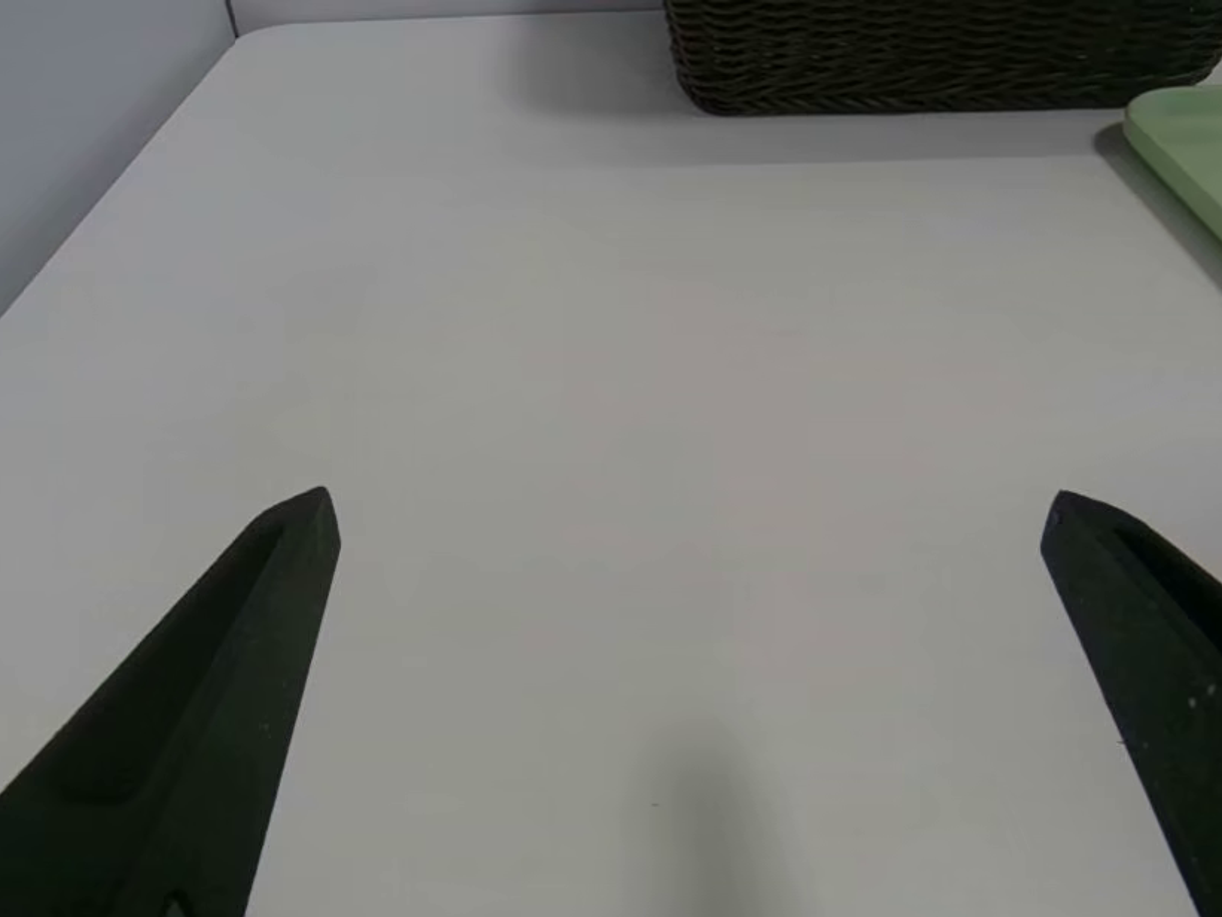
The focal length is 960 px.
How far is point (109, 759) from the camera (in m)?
0.077
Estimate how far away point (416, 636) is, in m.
0.227
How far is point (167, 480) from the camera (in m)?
0.272
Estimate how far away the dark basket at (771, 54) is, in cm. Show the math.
Physical size ~ 23.5 cm
Opposite edges: (675, 57), (1219, 57)
Apparent size = 1219 - 675 = 544 px
Depth = focal length * physical size / apparent size = 960 * 23.5 / 544 = 41.5 cm
